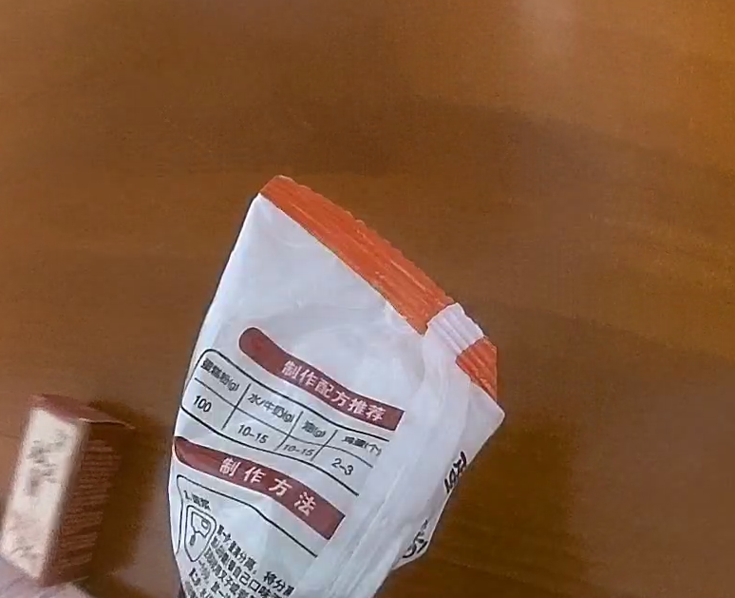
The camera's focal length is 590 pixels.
### Tell me whether the spot at (x=684, y=511) is closer to the camera than the spot at (x=242, y=535). Answer yes or no.
No

### How much distance separates the camera from the spot at (x=704, y=211)? In centimeters, please.
Around 21.5 centimetres.

### Tell me the distance from the viewpoint to the spot at (x=281, y=403). In centimeters, please.
I'd estimate 8.8 centimetres.

### How far apart, point to point, are the spot at (x=448, y=112) and the spot at (x=281, y=403)? In centimeters, please.
About 19.4 centimetres apart.

### What's the depth to the spot at (x=337, y=142)? In centimeters, please.
That's 25.4 centimetres.

### In this picture, how far from the camera is the spot at (x=570, y=185)? In centimeters, please.
22.8 centimetres or so.

### distance camera the spot at (x=448, y=112)
In centimeters, please.
The spot at (x=448, y=112) sits about 24.8 centimetres away.

### what is distance between the spot at (x=704, y=211) and the spot at (x=570, y=185)
In centimeters, please.
They're about 5.8 centimetres apart.

